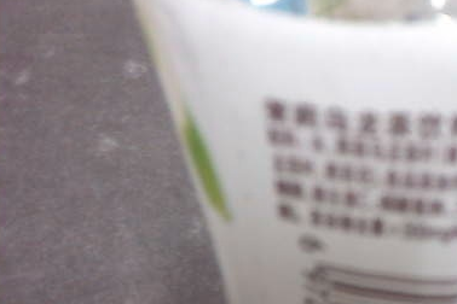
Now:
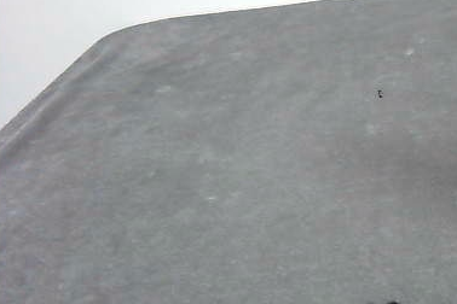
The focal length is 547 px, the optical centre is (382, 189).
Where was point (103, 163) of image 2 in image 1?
out of view
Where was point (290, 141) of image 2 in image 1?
out of view
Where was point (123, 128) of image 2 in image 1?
out of view
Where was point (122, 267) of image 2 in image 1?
out of view
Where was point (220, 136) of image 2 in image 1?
out of view
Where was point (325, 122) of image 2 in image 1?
out of view
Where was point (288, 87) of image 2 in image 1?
out of view
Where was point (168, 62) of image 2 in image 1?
out of view
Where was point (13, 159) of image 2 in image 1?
out of view
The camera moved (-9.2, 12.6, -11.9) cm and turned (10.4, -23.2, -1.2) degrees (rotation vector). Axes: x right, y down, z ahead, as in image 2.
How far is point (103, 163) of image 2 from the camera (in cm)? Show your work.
Same point in image 1: out of view, so can't triangulate
Estimated depth ≈ 41.8 cm
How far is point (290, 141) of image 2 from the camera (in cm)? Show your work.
Same point in image 1: out of view, so can't triangulate
Estimated depth ≈ 40.7 cm
